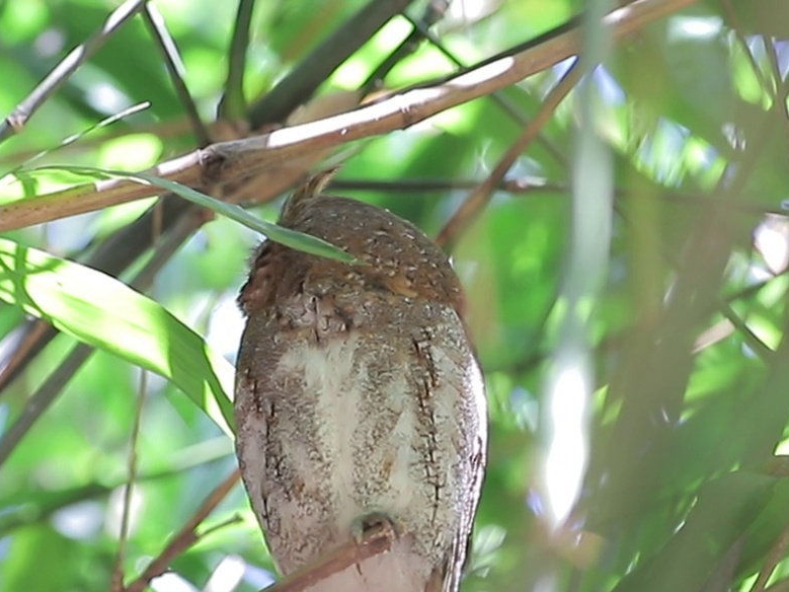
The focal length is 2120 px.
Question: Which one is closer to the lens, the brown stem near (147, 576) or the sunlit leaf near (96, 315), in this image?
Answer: the sunlit leaf

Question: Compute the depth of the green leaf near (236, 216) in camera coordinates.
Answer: approximately 61.5 centimeters

